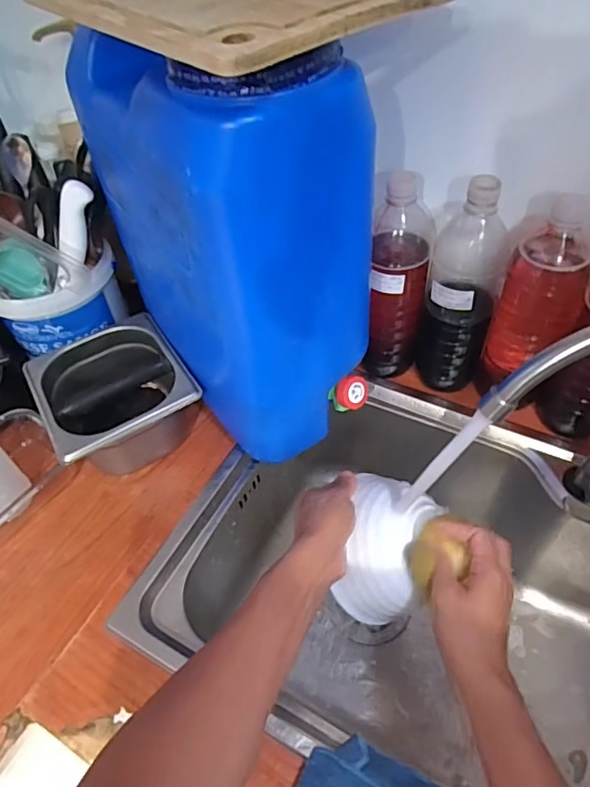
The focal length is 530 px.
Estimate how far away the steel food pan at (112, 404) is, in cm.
63.6
